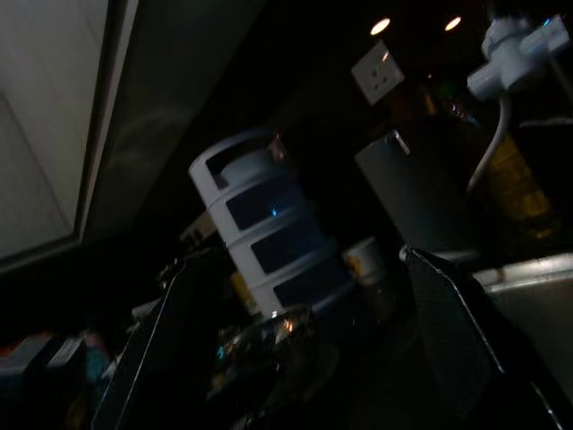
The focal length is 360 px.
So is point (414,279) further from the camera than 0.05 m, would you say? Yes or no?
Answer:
yes
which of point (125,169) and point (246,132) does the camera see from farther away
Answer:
point (125,169)
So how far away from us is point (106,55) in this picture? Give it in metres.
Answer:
0.522 m
